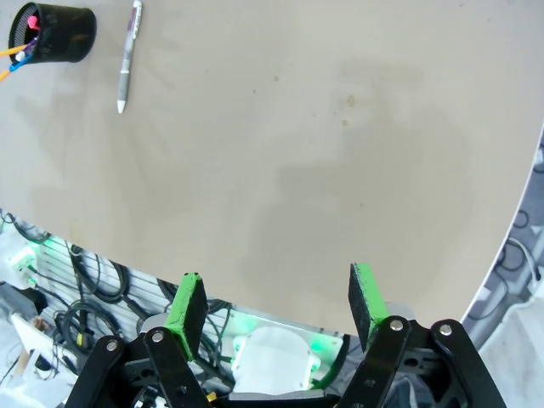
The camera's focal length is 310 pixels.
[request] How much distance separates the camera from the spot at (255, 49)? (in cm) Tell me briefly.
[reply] Close to 28.7 centimeters.
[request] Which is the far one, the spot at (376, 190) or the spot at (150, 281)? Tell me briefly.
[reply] The spot at (150, 281) is more distant.
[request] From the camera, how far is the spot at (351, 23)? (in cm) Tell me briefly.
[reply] The depth is 25.8 centimeters.
